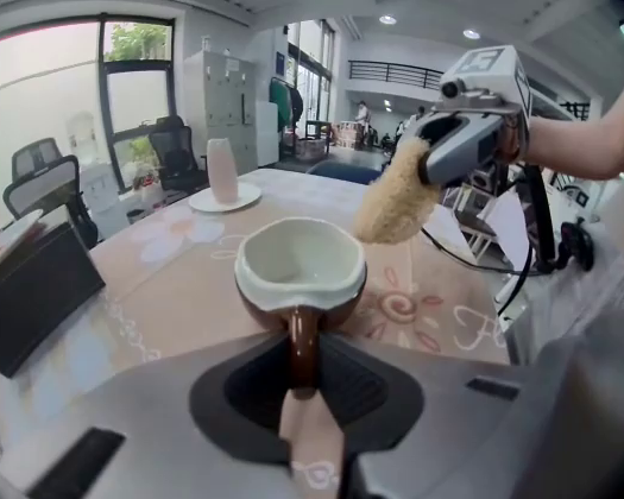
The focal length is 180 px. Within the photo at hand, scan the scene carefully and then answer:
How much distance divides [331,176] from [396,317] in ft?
1.638

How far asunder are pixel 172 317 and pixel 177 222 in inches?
8.10

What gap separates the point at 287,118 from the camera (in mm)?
2620

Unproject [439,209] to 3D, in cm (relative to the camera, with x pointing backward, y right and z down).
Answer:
(-40.3, 32.7, -9.9)

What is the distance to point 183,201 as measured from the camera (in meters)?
0.343

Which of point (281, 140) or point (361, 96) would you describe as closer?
point (281, 140)

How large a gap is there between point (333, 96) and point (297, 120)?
2.239 m

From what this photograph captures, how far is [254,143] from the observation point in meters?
2.337

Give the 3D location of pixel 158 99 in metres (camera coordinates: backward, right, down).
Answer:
(-1.365, -1.915, -1.893)

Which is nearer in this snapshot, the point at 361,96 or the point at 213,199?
the point at 213,199

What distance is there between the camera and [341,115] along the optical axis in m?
4.313

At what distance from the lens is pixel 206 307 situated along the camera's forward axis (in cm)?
15.9

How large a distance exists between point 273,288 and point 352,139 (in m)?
5.004

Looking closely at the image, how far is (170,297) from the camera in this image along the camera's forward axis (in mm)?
159

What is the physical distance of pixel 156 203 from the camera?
154.5cm

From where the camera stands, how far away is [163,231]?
251 mm

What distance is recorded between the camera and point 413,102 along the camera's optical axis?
3.650 meters

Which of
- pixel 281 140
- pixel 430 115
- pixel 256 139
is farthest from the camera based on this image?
pixel 281 140

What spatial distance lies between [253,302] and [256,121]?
290.7 cm

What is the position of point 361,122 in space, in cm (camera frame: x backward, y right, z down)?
(-427.7, 143.4, -351.9)

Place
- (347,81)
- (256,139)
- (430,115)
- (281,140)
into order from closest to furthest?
(430,115), (256,139), (281,140), (347,81)

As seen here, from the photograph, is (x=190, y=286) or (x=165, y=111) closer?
(x=190, y=286)

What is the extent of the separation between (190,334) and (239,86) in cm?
277.7
